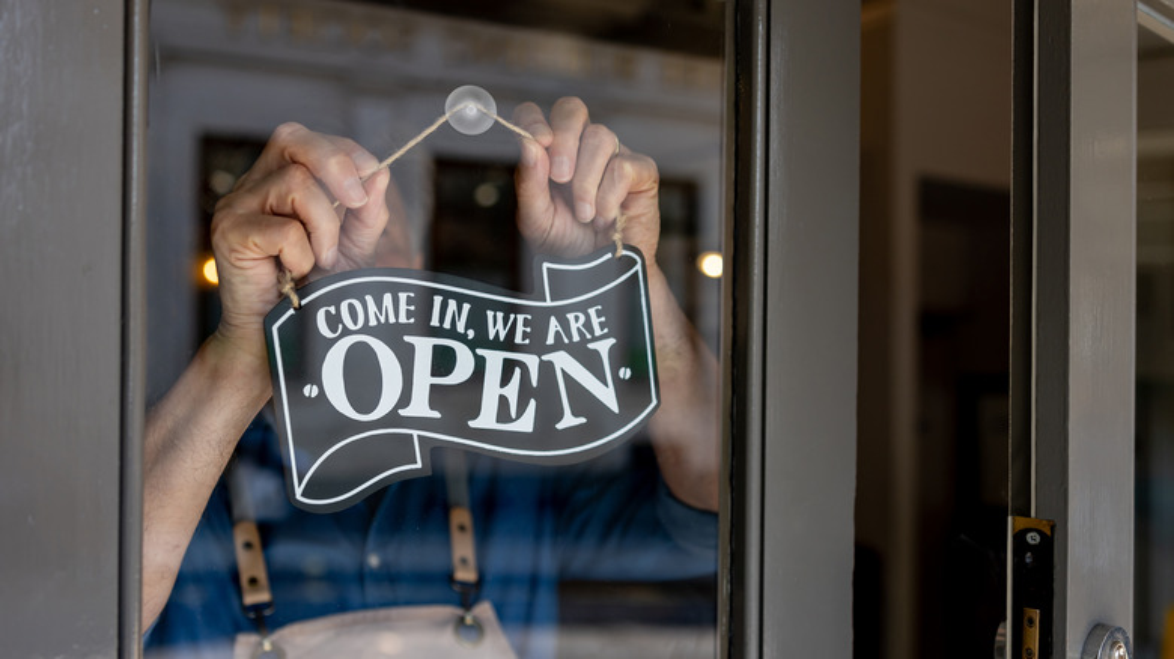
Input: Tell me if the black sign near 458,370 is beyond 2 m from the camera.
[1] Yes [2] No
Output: 2
